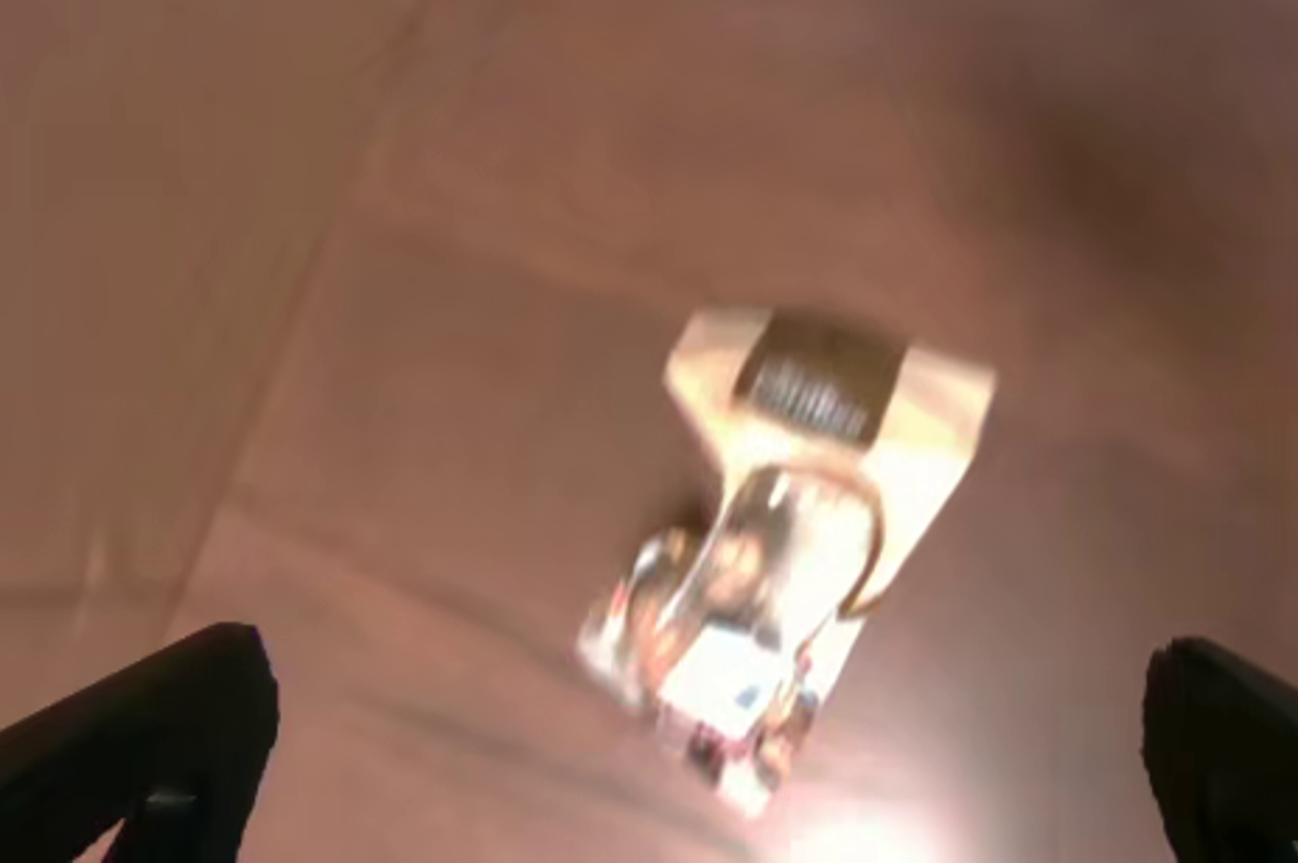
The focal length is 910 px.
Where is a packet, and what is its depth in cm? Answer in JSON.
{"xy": [834, 413], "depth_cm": 42.3}
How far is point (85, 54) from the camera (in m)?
0.413
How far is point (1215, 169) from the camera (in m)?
0.427
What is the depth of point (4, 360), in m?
0.417
